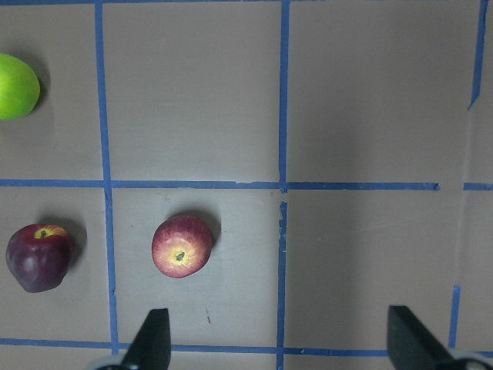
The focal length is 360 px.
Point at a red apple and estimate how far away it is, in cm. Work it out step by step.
Location: (182, 245)
Edge pixels: (182, 215), (182, 277)
Size in pixels = 277 - 215 = 62 px
True size ~ 7.5 cm
Depth = focal length * true size / size in pixels = 360 * 7.5 / 62 = 43.5 cm
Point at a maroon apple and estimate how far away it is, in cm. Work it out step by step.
Location: (38, 257)
Edge pixels: (40, 223), (40, 291)
Size in pixels = 291 - 223 = 68 px
True size ~ 8.3 cm
Depth = focal length * true size / size in pixels = 360 * 8.3 / 68 = 43.9 cm
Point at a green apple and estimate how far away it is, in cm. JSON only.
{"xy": [14, 86], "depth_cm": 40.9}
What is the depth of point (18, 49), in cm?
44.8
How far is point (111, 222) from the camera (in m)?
0.48
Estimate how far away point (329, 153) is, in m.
0.46
